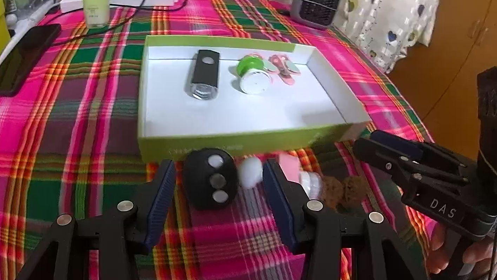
Query: relative to the black flashlight, is the shallow green-rimmed white box at pixel (324, 77) left or right in the picture?
Result: Right.
Query: Is the black flashlight too wide to grasp if the fingers open to 1 cm?
Result: Yes.
